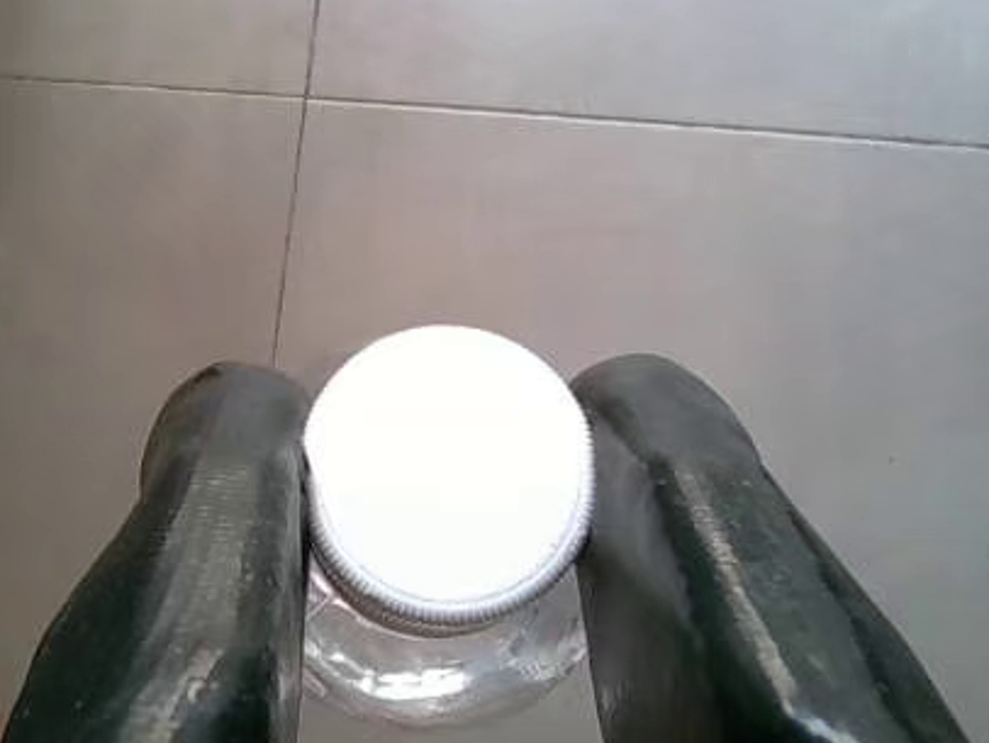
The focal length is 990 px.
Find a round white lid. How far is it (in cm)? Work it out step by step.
Pixel: (446, 442)
Opposite edges: (440, 326), (460, 630)
Apparent size = √((460 - 440)² + (630 - 326)²) = 305 px
True size ≈ 2.8 cm
Depth = focal length × true size / apparent size = 990 × 2.8 / 305 = 9.1 cm
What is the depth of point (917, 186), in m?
0.61
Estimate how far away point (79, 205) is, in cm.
70.9
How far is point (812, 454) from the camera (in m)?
0.61
